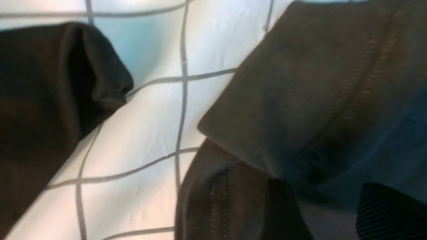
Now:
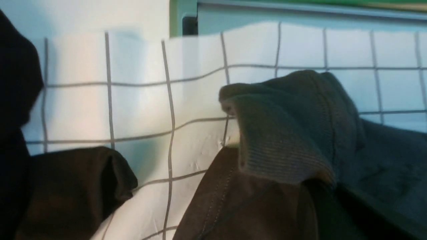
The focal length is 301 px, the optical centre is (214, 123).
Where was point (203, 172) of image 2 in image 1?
[234, 72]
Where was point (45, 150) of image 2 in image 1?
out of view
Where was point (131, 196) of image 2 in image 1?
[124, 101]
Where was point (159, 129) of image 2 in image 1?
[166, 1]
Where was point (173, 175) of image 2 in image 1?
[189, 72]
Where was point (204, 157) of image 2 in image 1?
[237, 48]
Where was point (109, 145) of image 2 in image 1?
[85, 21]
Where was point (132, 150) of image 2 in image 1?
[126, 32]
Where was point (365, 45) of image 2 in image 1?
out of view
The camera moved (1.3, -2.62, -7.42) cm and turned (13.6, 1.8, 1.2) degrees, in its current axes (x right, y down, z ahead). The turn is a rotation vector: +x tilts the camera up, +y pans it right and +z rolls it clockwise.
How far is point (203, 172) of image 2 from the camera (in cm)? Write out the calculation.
In image 1: (234, 72)
Lens distortion: small
With the camera's turn undone = (234, 72) rotated by (-13.6, -1.8, -1.2) degrees = (224, 144)
Disparity in y = 144 − 172 = -28 px
Pixels from centre = 144 − 123 = 21 px
Depth = (focal length × move down − pixels from centre × move ahead) / disparity = (301 × (-2.62) − 21 × (-7.42)) / (-28) = (-788.62 − (-155.82)) / (-28) = -632.8 / (-28) = 22.6 cm
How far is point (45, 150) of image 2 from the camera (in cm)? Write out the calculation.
In image 1: out of view, so can't triangulate
Depth by eye ≈ 20.7 cm
